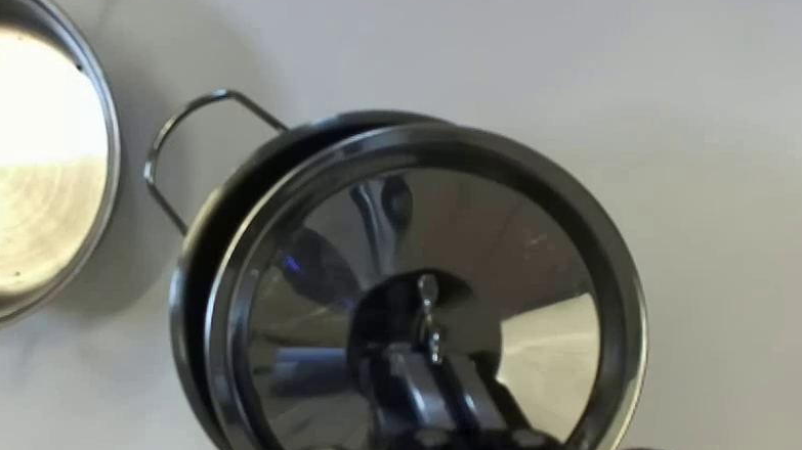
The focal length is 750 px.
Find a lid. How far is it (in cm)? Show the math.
Position in the image: (418, 203)
Edges: (213, 293), (640, 292)
Size in the image = sqrt((640 - 213)**2 + (293 - 292)**2) = 427 px
Real size ~ 9.9 cm
Depth = focal length * real size / size in the image = 750 * 9.9 / 427 = 17.4 cm
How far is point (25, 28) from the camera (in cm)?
22.2
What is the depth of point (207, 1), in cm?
23.0
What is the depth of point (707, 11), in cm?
23.0
